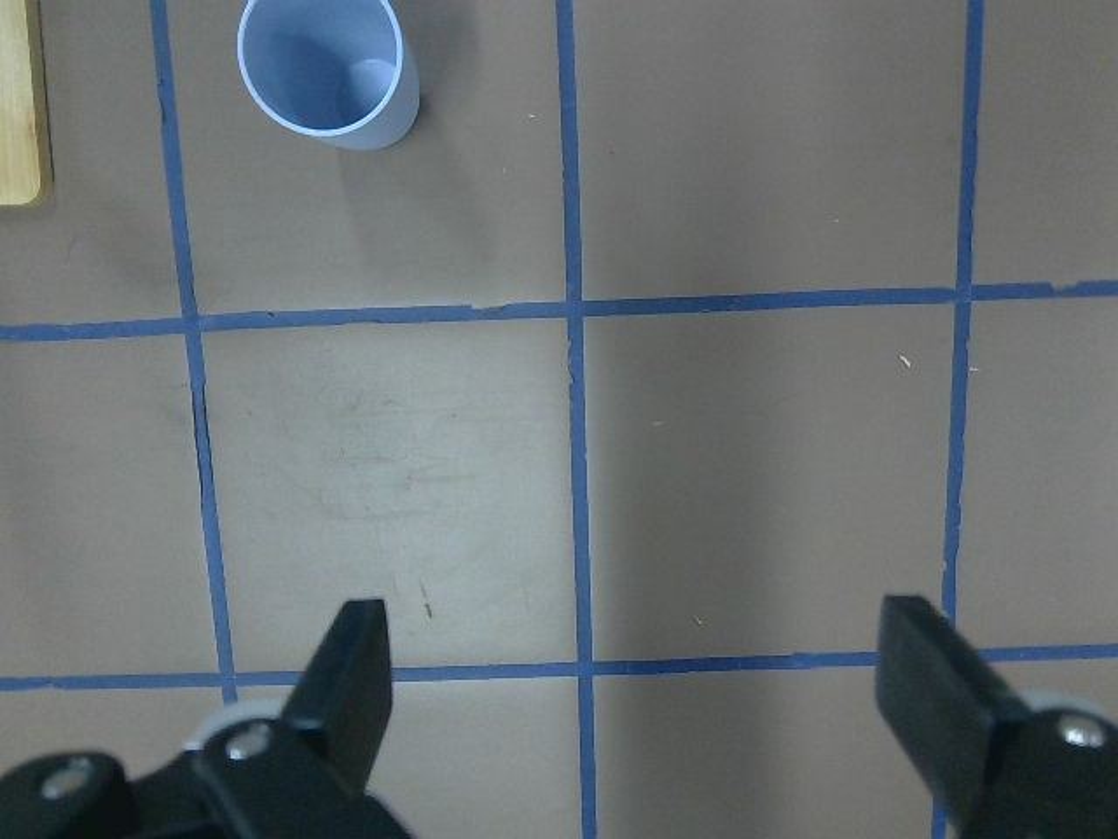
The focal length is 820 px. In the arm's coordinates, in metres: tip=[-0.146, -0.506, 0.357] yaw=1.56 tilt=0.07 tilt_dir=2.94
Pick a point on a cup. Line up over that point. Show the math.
Cup: pixel (327, 69)
Where the gripper would land: (597, 400)
Error right in the image ≈ -0.156 m
Error up in the image ≈ 0.199 m
Image right, in the arm's axes = (cos(yaw), sin(yaw)) = (cos(1.56), sin(1.56)) = (0.011, 1.000)
Image up, in the arm's axes = (-sin(yaw), cos(yaw)) = (-1.000, 0.011)
Move = error right · image right + error up · image up = -0.156 · (0.011, 1.000) + 0.199 · (-1.000, 0.011) = (-0.201, -0.154) m
Goal = tip + move = (-0.146, -0.506) + (-0.201, -0.154) = (-0.347, -0.660) m
Length of the move = √((-0.201)² + (-0.154)²) = 0.253 m
Lined up to begin with (within 0.02 m)? 0.253 ≥ 0.02, so no
